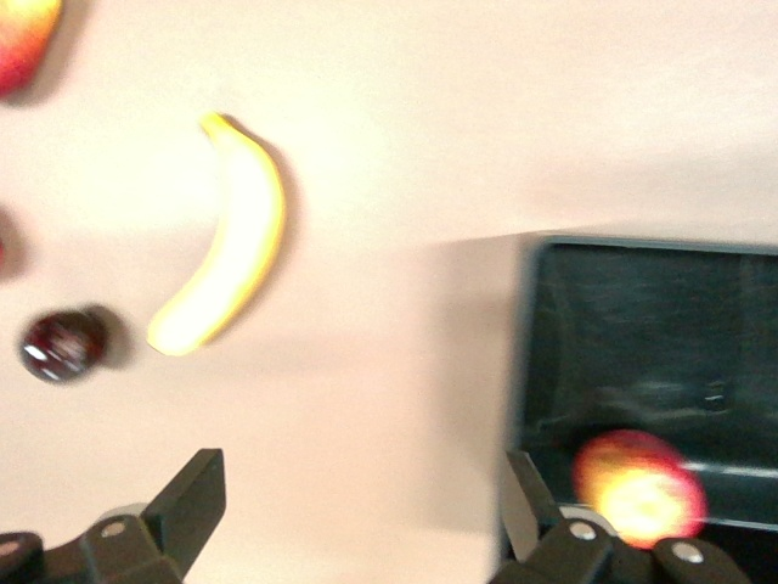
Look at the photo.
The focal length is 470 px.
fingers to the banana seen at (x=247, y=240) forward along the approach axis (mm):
178
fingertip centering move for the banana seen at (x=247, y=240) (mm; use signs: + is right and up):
[-93, 87]
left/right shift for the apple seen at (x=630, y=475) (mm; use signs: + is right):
165
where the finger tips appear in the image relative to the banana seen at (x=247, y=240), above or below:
below
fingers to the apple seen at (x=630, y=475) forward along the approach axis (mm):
137
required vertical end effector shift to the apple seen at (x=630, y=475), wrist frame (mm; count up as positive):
-66
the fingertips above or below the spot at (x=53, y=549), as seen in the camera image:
above
